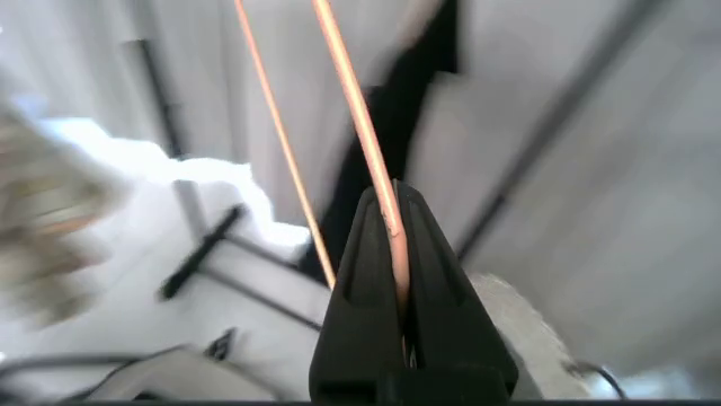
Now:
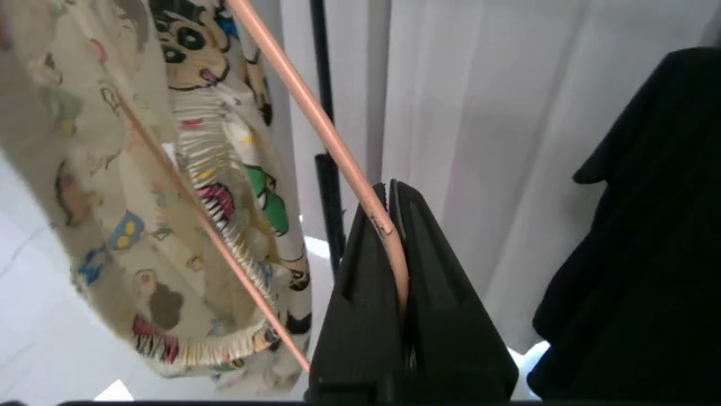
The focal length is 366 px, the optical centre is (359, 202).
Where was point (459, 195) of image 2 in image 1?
[289, 96]
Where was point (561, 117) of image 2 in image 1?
[361, 21]
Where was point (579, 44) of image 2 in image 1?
out of view
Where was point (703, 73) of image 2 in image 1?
out of view
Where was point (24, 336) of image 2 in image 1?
out of view
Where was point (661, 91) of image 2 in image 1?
out of view
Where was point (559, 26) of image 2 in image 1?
out of view
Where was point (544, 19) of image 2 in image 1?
out of view
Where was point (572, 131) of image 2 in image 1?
[370, 34]
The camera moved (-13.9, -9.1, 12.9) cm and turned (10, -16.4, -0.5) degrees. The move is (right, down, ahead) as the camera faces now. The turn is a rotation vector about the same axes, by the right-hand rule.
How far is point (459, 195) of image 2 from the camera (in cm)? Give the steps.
Match in image 1: (289, 96)
Lens distortion: small
Without the rotation = (289, 96) rotated by (-10, 16.4, 0.5) degrees = (396, 164)
Parallax in x = 396 - 459 = -63 px
Pixels from centre = 396 - 359 = 37 px
Depth = (focal length × move right - pixels from centre × move ahead) / parallax = (366 × (-13.9) - 37 × 12.9) / (-63) = (-5087.4 - 477.3) / (-63) = -5564.7 / (-63) = 88.3 cm
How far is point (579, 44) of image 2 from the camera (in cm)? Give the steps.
Match in image 1: out of view, so can't triangulate
Depth ≈ 59.4 cm
